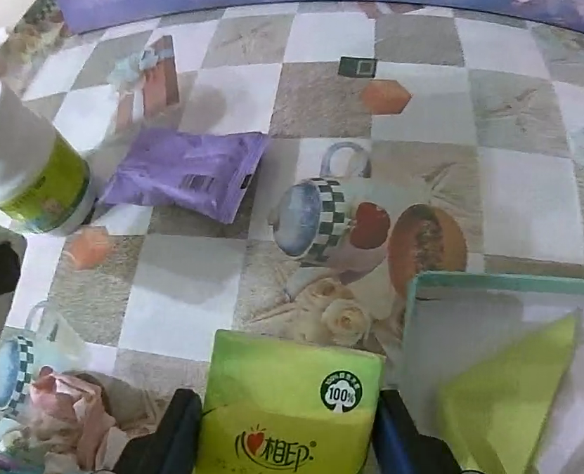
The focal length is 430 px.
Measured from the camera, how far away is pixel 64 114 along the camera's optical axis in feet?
1.01

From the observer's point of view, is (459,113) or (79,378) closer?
(79,378)

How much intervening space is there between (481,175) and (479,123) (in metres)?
0.04

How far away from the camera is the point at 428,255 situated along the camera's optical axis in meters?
0.21

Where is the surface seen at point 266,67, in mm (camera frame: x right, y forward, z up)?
(-17, 286, 119)

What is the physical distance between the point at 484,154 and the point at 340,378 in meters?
0.18

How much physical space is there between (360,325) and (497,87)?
18.2 centimetres

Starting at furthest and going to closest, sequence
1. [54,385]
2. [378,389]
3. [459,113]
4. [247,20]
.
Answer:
1. [247,20]
2. [459,113]
3. [54,385]
4. [378,389]

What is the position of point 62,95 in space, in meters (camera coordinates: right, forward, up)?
(-0.195, 0.322, 0.127)

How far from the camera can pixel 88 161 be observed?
27.9 centimetres

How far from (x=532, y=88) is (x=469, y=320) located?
171 millimetres

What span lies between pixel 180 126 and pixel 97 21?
0.634 feet

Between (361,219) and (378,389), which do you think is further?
(361,219)

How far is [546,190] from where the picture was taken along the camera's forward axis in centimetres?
21.3

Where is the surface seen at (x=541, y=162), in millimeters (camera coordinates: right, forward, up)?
(145, 221, 47)

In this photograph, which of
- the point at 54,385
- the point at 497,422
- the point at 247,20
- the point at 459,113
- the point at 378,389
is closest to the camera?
the point at 378,389

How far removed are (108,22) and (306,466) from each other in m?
0.41

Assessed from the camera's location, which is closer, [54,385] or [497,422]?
[497,422]

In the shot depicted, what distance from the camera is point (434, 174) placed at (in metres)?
0.23

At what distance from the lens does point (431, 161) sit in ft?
0.76

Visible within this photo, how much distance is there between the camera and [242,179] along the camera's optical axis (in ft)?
0.74

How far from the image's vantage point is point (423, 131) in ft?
0.79

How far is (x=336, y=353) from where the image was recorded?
109 mm
